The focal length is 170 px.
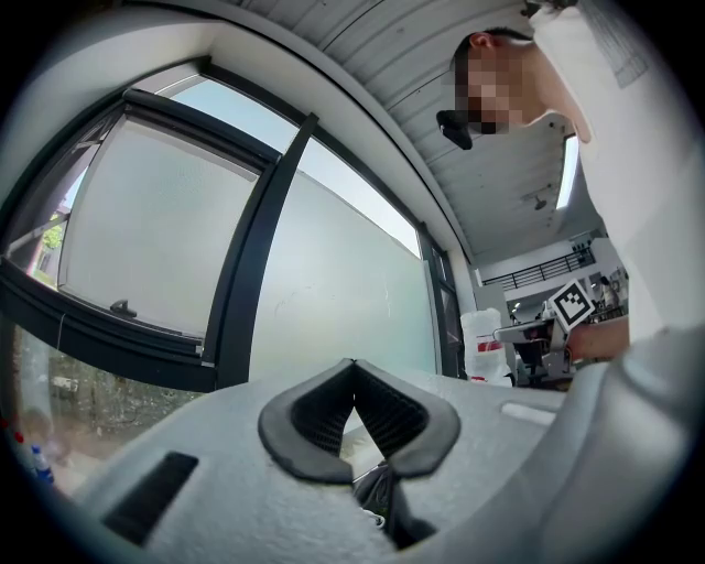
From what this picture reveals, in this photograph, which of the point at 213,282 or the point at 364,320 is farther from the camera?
the point at 364,320

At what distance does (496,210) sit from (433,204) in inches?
60.57

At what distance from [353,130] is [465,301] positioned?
2730mm

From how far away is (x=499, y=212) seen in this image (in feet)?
7.112

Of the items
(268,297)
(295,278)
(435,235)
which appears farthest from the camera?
(435,235)

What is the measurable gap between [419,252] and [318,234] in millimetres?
1419

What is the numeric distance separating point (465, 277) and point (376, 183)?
7.254 ft

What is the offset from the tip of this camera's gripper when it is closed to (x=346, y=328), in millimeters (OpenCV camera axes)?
(-33, 182, 653)

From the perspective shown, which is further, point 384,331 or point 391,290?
point 391,290

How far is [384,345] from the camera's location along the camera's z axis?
936mm

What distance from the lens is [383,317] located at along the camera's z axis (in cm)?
99.6

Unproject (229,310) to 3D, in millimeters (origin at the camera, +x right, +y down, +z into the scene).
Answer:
(-312, 80, 365)

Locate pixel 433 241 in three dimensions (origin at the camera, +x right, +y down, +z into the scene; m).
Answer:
(1.334, -0.609, 2.525)

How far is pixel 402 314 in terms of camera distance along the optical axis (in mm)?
1172

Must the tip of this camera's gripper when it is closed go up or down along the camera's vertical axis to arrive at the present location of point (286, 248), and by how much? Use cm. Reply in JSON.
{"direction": "up", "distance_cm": 17.8}

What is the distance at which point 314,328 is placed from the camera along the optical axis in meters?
0.644

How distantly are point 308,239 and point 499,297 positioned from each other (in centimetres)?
268.1

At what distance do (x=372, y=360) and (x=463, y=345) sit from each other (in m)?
2.170

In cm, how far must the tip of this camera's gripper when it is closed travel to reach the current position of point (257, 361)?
51.1

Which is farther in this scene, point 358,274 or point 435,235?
point 435,235

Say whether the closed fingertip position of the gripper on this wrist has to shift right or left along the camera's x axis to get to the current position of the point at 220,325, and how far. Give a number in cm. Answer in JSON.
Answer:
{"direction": "left", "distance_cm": 33.8}

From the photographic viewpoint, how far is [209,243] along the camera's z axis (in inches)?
16.90

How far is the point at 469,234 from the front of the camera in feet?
9.337

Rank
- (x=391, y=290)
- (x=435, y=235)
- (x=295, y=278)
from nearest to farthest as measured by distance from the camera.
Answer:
(x=295, y=278) < (x=391, y=290) < (x=435, y=235)

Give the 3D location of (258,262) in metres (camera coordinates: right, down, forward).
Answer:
(-0.276, -0.048, 0.452)

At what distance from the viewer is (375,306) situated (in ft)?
3.151

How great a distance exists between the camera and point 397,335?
1054 millimetres
